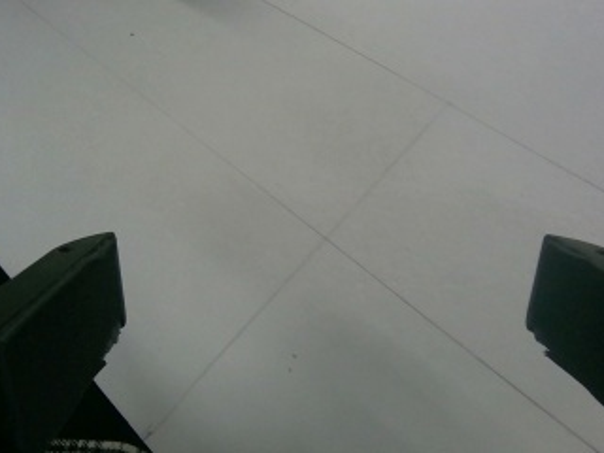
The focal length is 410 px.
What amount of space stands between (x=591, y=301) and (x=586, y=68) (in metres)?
0.179

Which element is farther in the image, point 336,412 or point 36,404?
point 336,412

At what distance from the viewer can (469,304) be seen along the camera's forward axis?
0.552ft

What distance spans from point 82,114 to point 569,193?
0.247 metres

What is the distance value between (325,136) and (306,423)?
0.129 meters

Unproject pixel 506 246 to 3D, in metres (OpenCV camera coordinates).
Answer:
(0.086, 0.008, 0.176)

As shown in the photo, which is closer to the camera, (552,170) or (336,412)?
(336,412)

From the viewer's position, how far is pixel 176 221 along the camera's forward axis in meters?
0.192

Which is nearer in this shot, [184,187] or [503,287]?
[503,287]

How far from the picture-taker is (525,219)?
0.590ft

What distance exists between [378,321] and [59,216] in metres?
0.161

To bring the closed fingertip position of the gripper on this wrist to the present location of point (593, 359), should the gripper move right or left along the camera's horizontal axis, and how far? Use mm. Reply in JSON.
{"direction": "right", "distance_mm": 50}

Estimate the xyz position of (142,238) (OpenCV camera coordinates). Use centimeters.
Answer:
(-7.5, 0.6, 19.0)

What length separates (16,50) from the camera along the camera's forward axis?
245mm

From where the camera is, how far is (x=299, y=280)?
177 millimetres

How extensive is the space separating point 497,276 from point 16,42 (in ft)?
0.993

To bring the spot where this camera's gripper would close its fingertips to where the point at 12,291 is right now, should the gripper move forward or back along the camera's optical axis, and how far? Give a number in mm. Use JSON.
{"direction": "back", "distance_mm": 48}

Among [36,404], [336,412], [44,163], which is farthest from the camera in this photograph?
[44,163]

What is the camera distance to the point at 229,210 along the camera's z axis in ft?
0.630

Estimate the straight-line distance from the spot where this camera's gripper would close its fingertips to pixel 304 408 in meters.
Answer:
0.077

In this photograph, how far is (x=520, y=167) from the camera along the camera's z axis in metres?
0.189

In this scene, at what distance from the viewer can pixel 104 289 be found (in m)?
0.081

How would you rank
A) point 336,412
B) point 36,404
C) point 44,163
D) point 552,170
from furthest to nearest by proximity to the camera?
point 44,163
point 552,170
point 336,412
point 36,404

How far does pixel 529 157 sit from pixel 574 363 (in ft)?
0.433

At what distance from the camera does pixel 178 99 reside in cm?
22.0

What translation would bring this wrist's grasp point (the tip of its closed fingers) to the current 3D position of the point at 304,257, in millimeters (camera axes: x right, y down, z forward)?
(-3, 5, 68)

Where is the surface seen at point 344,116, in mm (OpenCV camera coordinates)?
(21, -56, 207)
